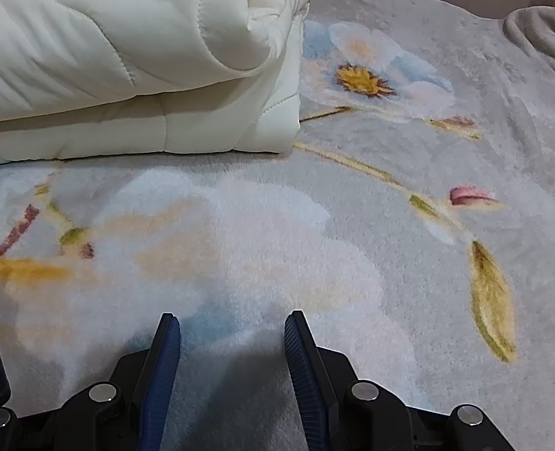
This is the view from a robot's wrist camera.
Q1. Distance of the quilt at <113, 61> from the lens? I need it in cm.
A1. about 11.4 centimeters

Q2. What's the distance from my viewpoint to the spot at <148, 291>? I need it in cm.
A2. about 12.7 centimeters

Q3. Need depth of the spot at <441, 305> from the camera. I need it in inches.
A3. about 5.5 inches

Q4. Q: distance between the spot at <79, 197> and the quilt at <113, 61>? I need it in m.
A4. about 0.074 meters

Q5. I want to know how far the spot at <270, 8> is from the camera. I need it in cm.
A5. about 16.6 centimeters

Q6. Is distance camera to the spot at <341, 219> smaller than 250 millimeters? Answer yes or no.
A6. yes

